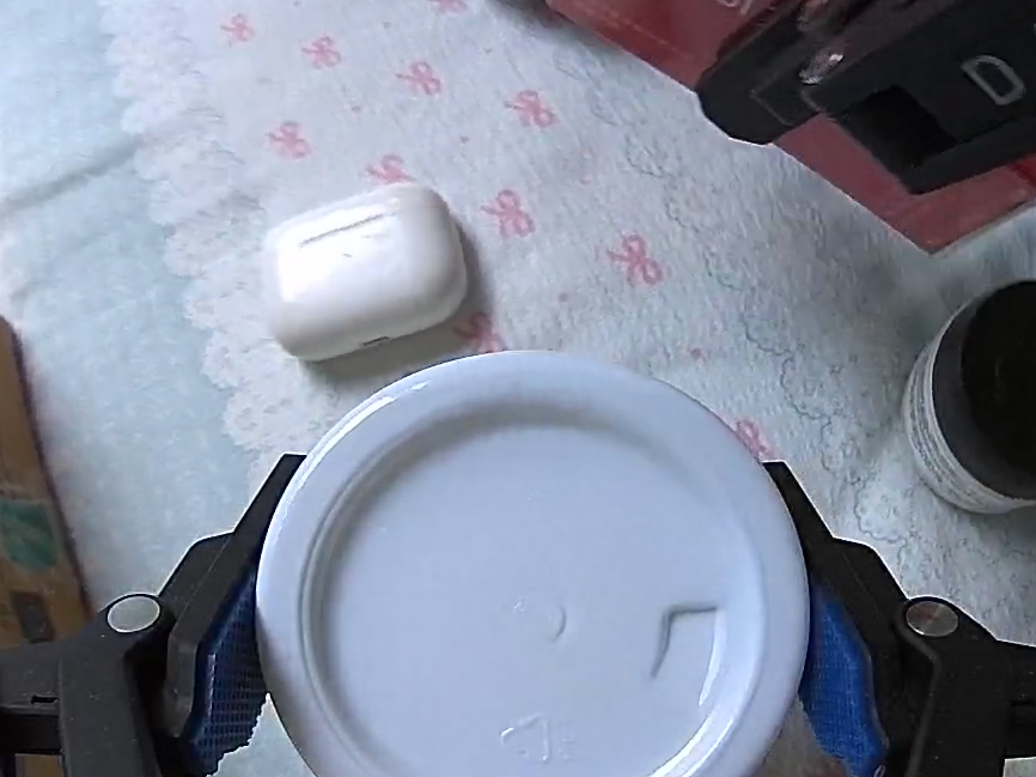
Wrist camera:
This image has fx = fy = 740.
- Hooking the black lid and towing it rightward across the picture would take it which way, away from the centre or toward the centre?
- away from the centre
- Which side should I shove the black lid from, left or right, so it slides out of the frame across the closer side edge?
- left
